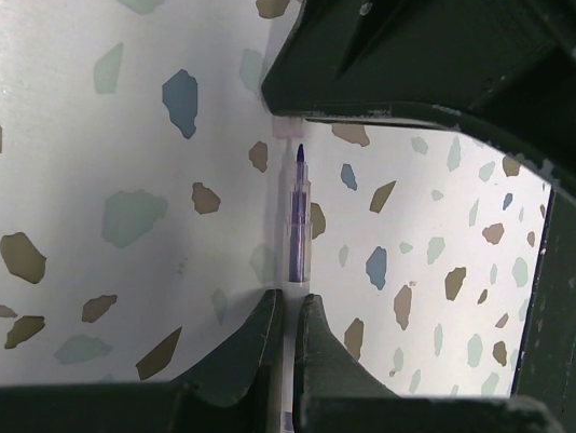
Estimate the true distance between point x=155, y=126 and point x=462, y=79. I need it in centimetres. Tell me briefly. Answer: From point x=155, y=126 to point x=462, y=79 it is 8.7cm.
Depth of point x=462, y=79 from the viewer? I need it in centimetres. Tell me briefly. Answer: The estimated depth of point x=462, y=79 from the camera is 8.0cm.
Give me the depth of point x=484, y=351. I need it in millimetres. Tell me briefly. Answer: Looking through the camera, point x=484, y=351 is about 230mm away.
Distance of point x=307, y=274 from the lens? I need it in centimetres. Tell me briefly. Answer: Seen from the camera, point x=307, y=274 lies at a depth of 15.8cm.
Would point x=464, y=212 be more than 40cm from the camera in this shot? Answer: no
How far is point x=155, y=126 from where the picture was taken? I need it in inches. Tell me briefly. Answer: From the viewpoint of this photo, point x=155, y=126 is 5.0in away.
